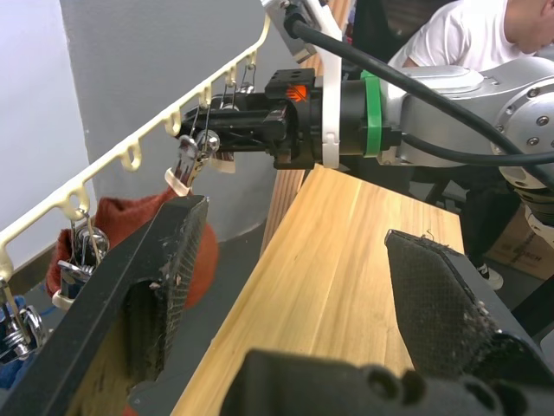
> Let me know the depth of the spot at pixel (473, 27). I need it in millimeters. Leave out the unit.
900
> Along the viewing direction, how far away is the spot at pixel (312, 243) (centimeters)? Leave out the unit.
52.9
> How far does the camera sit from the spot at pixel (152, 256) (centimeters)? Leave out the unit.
6.8
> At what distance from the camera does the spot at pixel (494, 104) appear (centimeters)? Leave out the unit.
19.2
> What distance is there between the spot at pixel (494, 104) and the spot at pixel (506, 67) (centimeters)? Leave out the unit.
4.0
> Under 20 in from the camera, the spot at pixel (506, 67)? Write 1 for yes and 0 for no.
1
